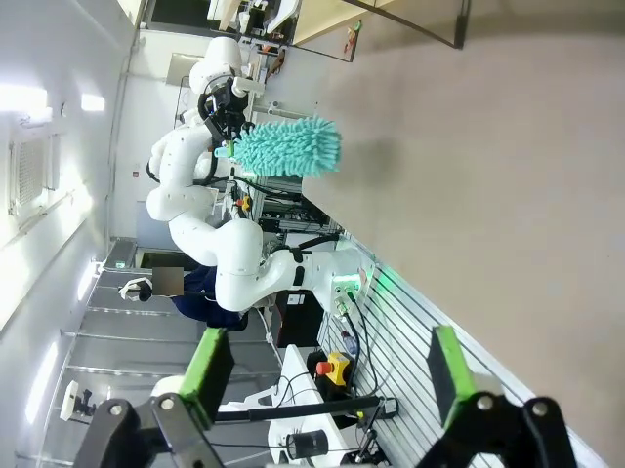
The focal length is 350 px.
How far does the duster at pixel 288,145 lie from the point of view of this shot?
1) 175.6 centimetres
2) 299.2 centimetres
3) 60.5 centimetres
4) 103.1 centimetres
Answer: 3)
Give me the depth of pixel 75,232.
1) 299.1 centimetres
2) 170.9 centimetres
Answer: 1)
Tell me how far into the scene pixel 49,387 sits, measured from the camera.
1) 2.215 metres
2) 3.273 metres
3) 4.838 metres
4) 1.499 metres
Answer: 1)
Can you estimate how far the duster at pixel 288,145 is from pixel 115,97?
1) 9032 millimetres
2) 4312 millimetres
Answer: 2)
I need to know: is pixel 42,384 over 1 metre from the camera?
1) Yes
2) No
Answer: 1)
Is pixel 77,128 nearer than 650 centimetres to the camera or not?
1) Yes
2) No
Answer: 1)
